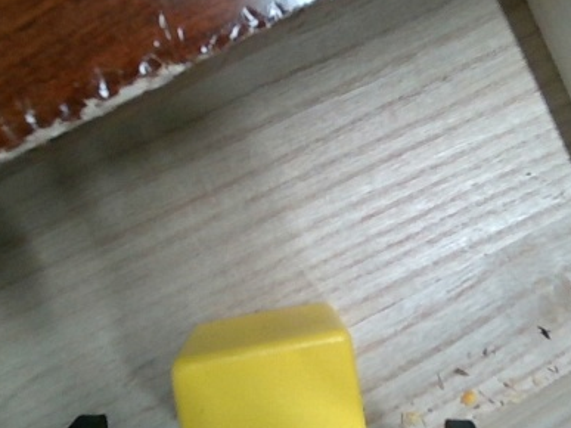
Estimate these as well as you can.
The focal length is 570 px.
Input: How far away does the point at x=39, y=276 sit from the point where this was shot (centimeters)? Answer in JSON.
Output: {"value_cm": 19.8}
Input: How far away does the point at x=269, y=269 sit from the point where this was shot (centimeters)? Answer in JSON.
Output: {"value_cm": 20.1}
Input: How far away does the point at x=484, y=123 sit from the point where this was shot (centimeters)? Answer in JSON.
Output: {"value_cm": 20.2}
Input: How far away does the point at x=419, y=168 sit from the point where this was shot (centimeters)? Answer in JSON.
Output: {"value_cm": 20.2}
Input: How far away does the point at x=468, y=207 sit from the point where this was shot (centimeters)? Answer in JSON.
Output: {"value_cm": 20.3}
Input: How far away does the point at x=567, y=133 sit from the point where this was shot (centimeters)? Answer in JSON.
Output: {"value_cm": 20.3}
